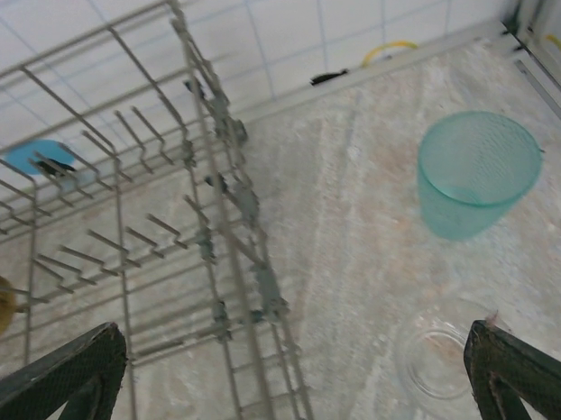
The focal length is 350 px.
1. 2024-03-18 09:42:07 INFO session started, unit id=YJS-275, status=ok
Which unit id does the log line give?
YJS-275
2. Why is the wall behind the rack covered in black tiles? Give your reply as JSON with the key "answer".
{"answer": "The wall tiles aren't black; they are white."}
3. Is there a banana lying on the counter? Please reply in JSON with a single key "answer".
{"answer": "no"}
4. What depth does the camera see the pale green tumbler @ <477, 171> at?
Close to 30.1 cm.
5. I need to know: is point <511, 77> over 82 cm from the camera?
no
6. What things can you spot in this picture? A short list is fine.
Wire dish rack, cups, gripper fingers, tiled wall, countertop
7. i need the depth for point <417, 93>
Point <417, 93> sits about 39.1 cm away.
